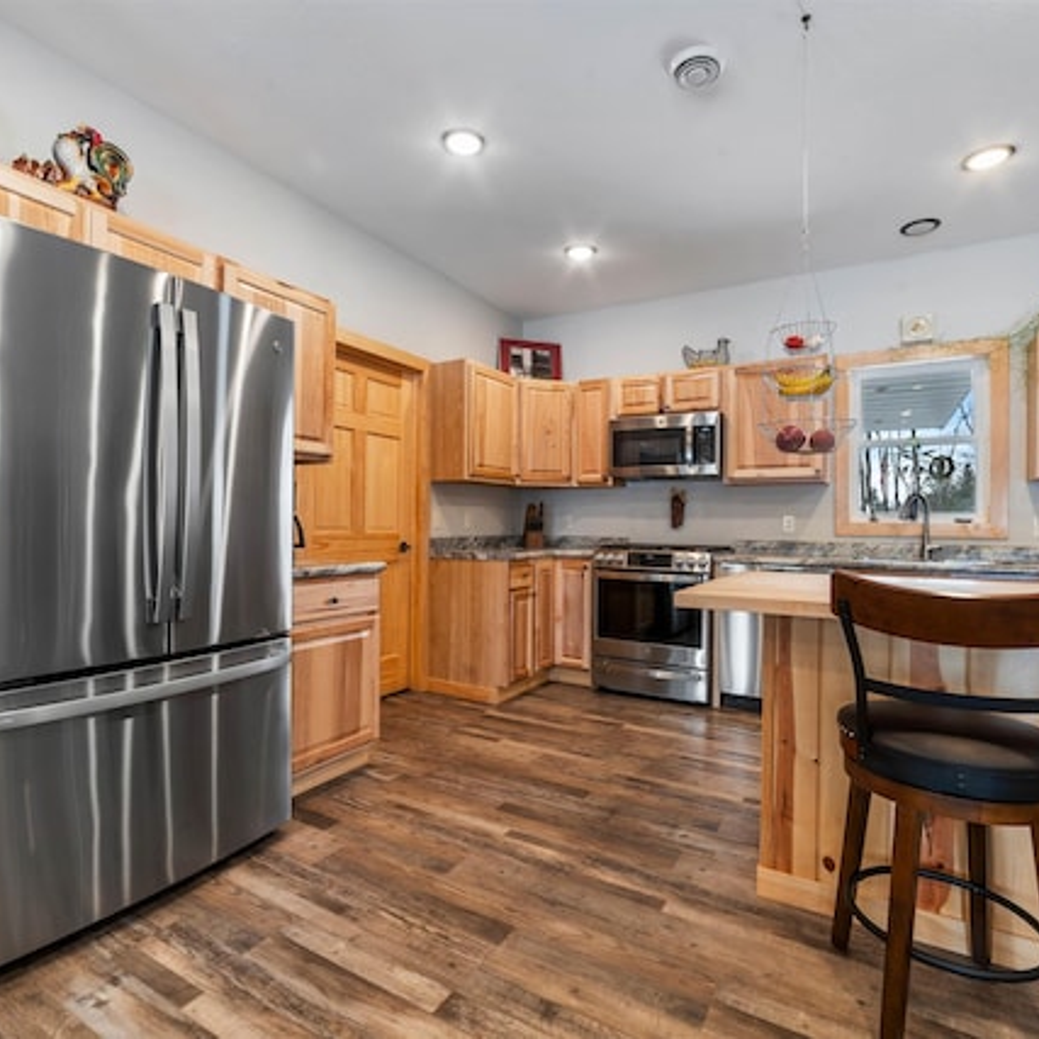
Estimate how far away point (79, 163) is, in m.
2.04
